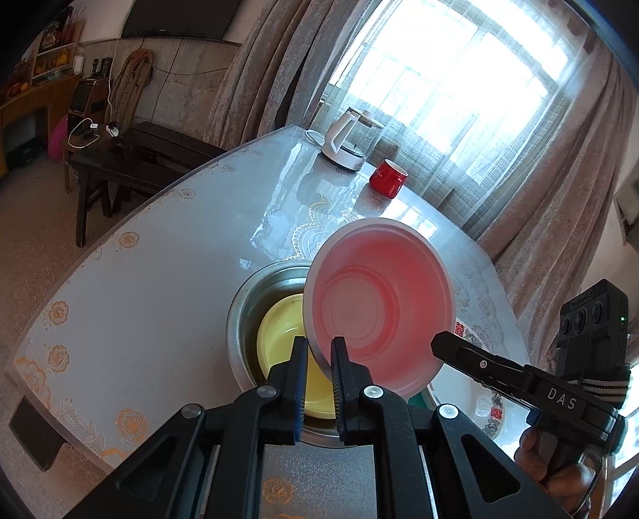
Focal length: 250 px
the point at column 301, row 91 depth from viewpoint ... 80.5 centimeters.
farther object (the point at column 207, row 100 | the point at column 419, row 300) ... The point at column 207, row 100.
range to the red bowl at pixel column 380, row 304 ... 18.7 centimeters.
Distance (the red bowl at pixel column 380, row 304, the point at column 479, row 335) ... 40.9 centimeters.
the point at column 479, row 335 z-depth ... 44.0 centimeters.
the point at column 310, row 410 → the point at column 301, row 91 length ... 109.2 centimeters.
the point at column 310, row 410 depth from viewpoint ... 16.9 centimeters.
